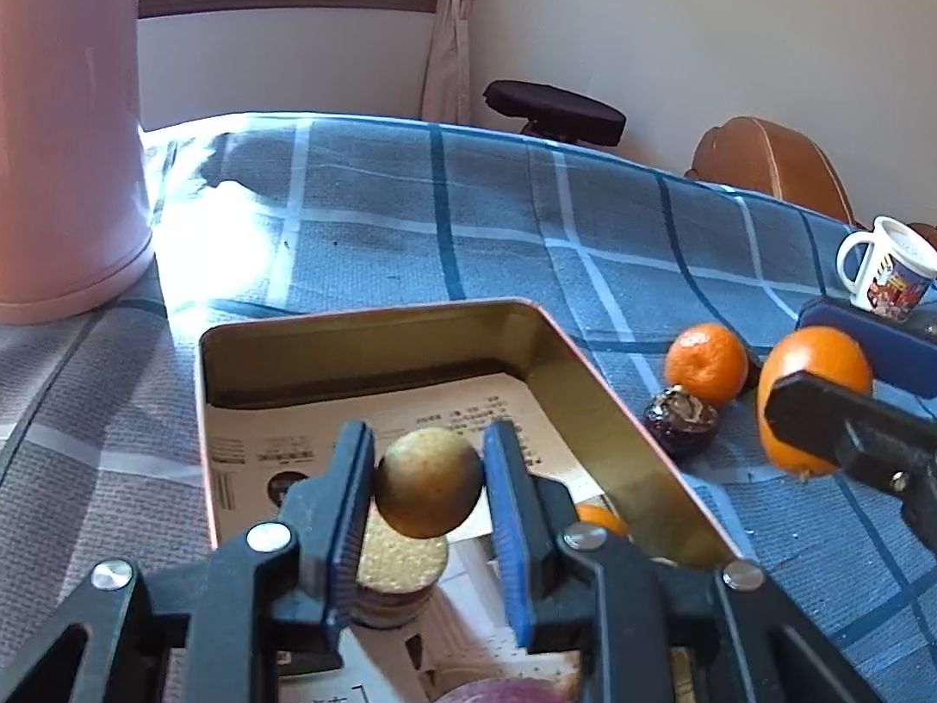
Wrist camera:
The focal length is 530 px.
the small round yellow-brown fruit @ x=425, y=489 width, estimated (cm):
2.3
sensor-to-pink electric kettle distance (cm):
21.2
